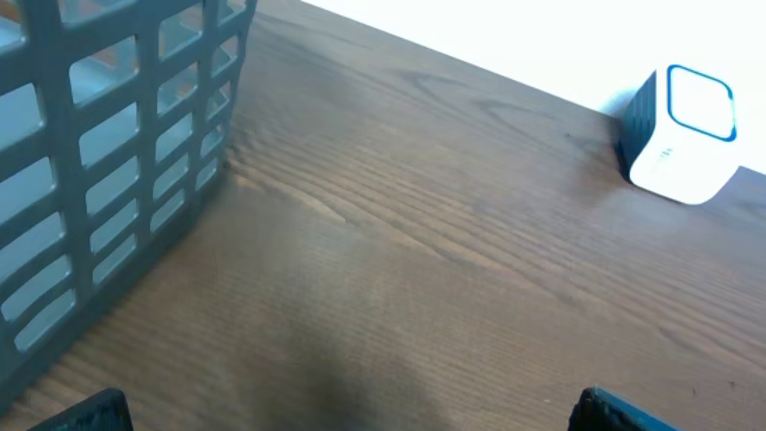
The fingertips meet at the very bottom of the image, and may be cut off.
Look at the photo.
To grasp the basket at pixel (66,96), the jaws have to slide left.
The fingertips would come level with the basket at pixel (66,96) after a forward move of 5.4cm.
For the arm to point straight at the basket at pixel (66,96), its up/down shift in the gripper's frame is 5.7cm up.
